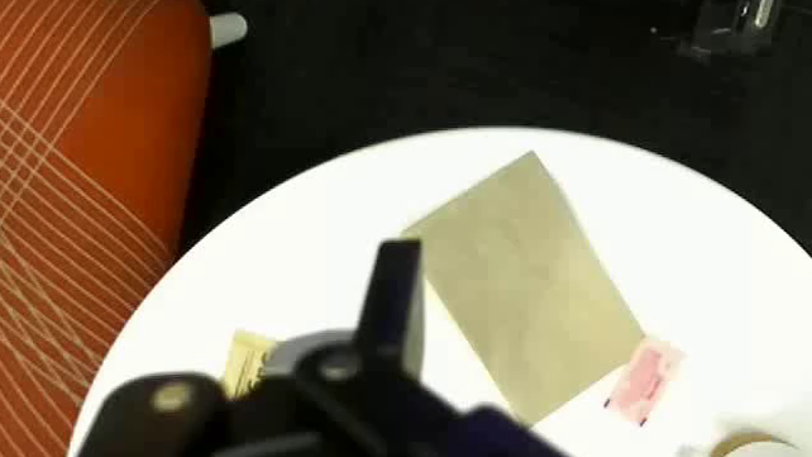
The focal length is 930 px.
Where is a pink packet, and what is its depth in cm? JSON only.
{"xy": [654, 366], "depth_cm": 65.4}
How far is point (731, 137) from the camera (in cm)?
141.1
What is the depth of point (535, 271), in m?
0.636
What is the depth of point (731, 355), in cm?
65.8
